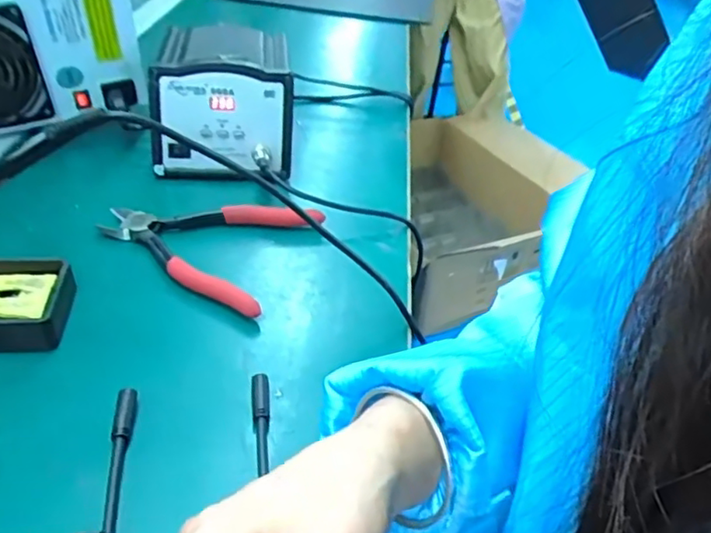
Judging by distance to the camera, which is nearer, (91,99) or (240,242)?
(240,242)

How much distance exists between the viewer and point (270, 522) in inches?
8.91

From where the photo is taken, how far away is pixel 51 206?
0.531 metres

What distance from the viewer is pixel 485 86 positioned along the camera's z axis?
2311 mm

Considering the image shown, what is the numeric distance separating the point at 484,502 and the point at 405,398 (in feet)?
0.181

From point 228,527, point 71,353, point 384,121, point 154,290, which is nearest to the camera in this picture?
point 228,527

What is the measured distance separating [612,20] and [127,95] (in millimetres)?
2476

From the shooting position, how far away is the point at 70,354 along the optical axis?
0.416m

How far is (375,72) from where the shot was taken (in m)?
1.294

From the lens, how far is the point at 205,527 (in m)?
0.229

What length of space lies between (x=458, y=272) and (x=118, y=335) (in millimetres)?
1177

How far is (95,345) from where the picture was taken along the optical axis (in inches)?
16.82

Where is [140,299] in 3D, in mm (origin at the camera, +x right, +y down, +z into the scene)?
(-161, 25, 466)

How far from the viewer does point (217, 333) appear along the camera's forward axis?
43.9 centimetres

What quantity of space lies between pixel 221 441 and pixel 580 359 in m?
0.213

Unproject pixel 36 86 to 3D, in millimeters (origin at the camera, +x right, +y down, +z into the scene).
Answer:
(-310, -175, 606)

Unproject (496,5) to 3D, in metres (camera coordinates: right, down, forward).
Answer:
(0.495, -0.917, 2.198)

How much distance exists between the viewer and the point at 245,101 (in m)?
0.586

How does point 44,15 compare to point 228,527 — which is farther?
point 44,15

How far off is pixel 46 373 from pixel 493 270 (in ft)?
4.187

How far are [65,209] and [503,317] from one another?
0.380 m

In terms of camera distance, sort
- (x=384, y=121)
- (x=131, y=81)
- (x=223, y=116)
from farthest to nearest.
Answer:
(x=384, y=121)
(x=131, y=81)
(x=223, y=116)

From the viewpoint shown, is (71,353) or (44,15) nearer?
(71,353)
